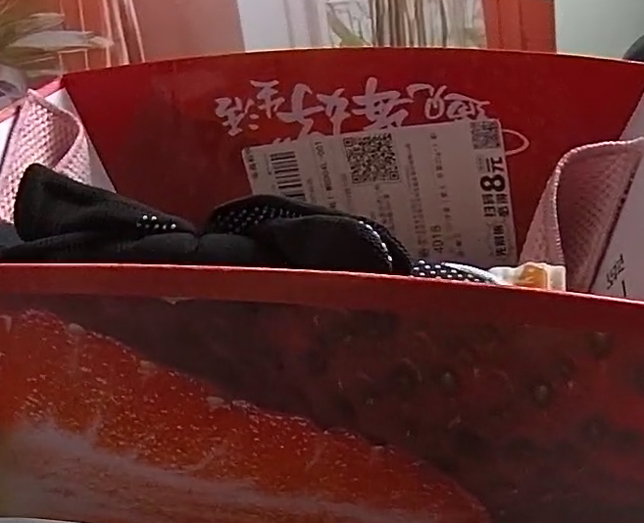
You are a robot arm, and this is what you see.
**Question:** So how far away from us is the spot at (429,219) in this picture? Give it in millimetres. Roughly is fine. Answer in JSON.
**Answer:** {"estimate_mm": 363}

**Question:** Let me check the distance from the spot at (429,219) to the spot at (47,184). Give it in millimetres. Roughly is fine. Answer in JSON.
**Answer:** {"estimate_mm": 182}

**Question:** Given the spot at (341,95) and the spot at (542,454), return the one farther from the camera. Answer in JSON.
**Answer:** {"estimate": "spot at (341,95)"}

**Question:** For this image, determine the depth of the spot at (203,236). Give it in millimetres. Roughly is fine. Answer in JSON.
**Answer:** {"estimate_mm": 268}

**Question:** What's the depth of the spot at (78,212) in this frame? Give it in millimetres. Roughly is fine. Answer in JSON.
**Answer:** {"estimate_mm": 277}

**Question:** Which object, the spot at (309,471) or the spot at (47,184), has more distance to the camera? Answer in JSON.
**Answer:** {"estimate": "spot at (47,184)"}

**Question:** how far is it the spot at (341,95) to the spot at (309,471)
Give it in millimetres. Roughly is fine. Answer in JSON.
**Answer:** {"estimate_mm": 231}

